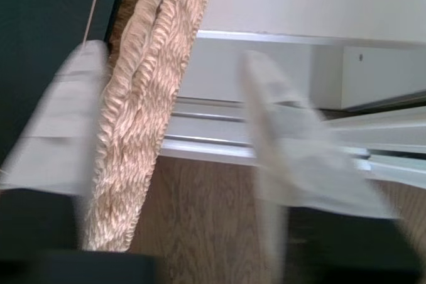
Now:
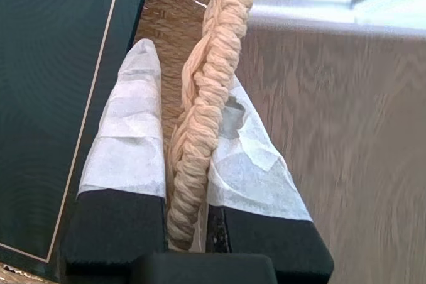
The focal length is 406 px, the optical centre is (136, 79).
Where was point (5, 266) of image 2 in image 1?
out of view
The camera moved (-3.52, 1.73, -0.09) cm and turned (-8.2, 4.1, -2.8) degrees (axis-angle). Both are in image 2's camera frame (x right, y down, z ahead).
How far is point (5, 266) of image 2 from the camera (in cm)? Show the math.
Match in image 1: out of view, so can't triangulate
Depth by eye ≈ 20.4 cm
